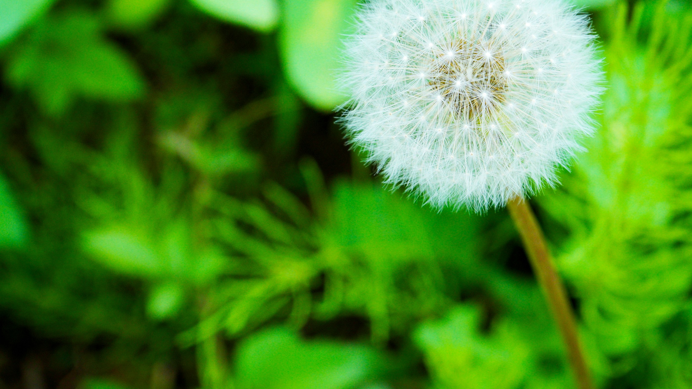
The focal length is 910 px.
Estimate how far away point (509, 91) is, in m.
0.15
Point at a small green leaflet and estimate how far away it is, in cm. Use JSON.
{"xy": [317, 17], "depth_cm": 24.3}
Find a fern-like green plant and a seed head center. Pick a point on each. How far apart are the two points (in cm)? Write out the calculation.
Fern-like green plant: pixel (653, 175), depth ≈ 19.1 cm
Seed head center: pixel (470, 79), depth ≈ 14.8 cm
Difference in the image plane ≈ 4.4 cm
Depth difference = 19.1 − 14.8 = 4.3 cm
Distance = √(difference in the image plane² + depth difference²) = √(4.4² + 4.3²) = 6.2 cm
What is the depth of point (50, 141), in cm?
27.0
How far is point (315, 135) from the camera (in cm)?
28.9
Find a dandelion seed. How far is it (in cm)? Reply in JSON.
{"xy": [469, 79], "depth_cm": 14.8}
